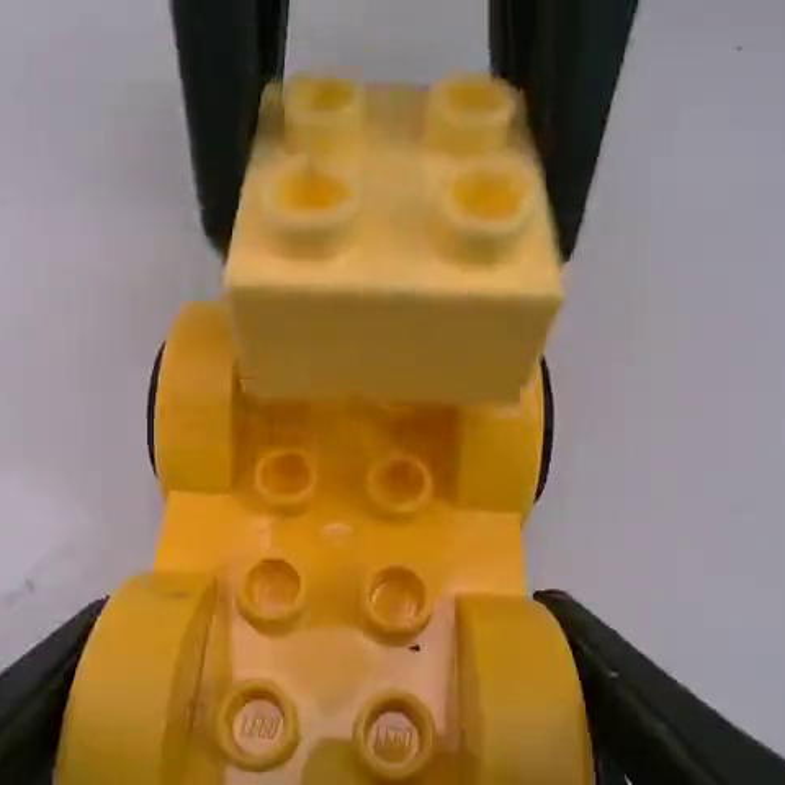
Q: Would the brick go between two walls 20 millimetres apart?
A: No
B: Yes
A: A
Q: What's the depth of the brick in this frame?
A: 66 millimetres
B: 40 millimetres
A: A
